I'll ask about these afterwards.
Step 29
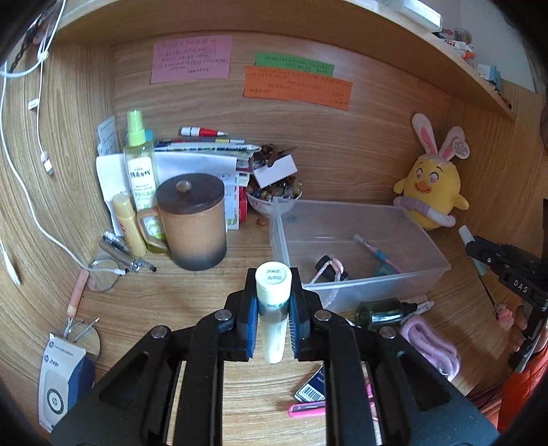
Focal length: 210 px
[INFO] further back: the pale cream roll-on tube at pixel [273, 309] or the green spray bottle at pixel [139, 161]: The green spray bottle
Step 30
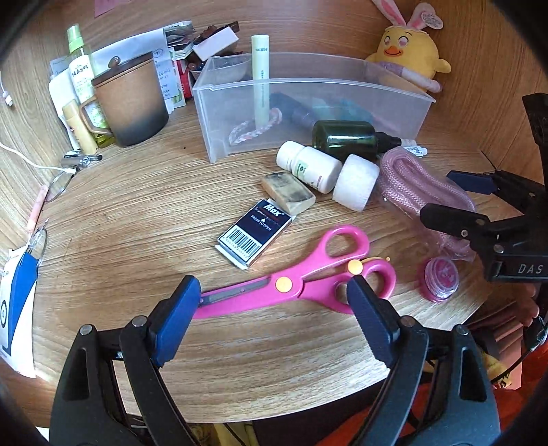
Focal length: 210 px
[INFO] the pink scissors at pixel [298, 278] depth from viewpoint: 12.1 cm
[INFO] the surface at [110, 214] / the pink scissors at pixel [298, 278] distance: 18.0 cm
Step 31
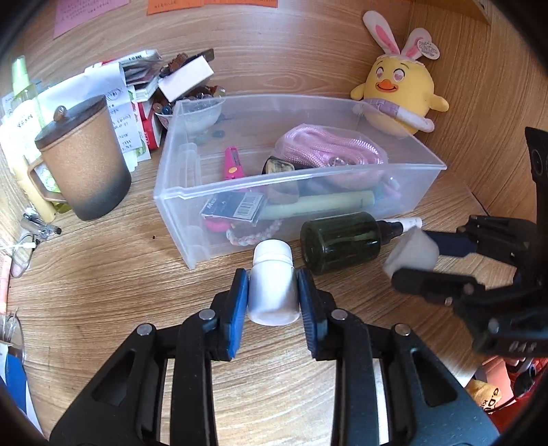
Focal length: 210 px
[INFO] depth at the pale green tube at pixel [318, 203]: 14.4 cm
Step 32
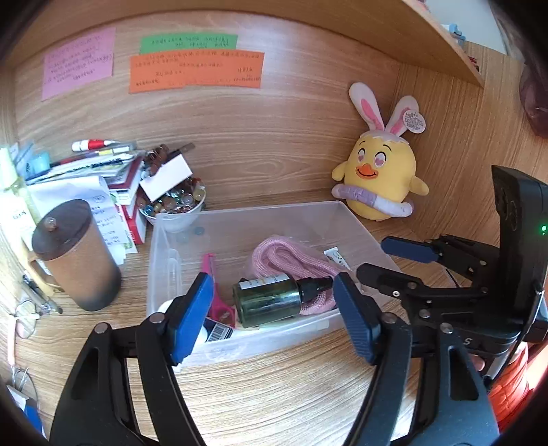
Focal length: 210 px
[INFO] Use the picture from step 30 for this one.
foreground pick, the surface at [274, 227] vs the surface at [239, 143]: The surface at [274, 227]
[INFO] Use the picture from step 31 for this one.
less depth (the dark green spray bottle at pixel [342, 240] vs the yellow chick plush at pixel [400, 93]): The dark green spray bottle
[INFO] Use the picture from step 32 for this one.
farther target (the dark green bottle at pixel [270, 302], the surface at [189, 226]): The surface at [189, 226]
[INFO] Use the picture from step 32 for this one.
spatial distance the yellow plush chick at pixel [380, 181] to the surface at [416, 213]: 14.3 cm
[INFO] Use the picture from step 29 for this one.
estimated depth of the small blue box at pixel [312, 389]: 16.2 cm
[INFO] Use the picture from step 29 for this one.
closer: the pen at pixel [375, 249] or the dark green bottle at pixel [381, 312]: The dark green bottle
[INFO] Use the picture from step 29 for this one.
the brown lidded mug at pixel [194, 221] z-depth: 22.8 cm
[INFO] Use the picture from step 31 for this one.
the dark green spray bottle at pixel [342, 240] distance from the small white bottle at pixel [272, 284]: 5.9 cm
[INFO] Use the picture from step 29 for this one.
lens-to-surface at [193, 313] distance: 22.9 cm
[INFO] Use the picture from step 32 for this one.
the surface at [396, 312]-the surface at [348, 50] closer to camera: The surface at [396, 312]
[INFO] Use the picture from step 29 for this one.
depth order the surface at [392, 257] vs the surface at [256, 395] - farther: The surface at [392, 257]
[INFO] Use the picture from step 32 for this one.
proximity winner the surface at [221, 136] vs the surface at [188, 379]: The surface at [188, 379]
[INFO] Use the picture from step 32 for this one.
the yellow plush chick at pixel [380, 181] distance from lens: 33.4 cm
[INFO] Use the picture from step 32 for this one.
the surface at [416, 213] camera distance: 38.4 cm
